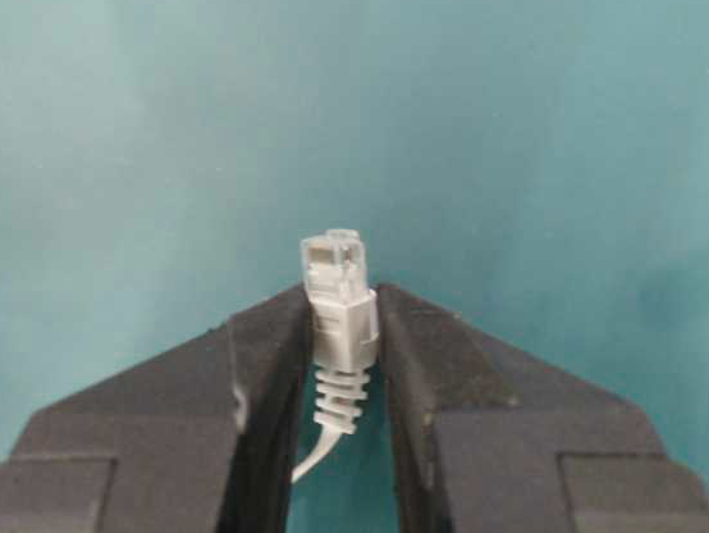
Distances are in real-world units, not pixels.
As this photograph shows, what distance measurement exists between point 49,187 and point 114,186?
0.045 ft

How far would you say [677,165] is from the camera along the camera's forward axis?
16.9 cm

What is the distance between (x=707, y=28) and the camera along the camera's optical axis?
0.174 metres

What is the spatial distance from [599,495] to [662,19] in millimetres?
131

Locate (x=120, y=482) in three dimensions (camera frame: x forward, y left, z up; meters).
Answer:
(0.075, 0.021, -0.019)

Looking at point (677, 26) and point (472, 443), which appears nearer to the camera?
point (472, 443)

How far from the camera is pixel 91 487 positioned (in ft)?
0.241

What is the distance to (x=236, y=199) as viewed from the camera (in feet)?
0.566

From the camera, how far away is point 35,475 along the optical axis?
75mm

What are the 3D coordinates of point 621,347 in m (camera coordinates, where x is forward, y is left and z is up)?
(0.162, -0.052, -0.016)

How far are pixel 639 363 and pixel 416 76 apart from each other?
0.243 ft

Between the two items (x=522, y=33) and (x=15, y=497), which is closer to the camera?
(x=15, y=497)

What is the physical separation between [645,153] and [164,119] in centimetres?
10.0

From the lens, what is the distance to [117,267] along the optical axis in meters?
0.171

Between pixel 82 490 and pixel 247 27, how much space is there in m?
0.129

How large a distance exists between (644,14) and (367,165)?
66 mm

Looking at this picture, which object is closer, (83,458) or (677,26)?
(83,458)

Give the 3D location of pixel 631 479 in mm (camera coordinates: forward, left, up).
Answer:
(76, -26, -20)

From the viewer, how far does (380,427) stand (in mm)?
172

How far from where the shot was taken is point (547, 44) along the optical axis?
0.175m

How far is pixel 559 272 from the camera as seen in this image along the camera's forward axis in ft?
0.544
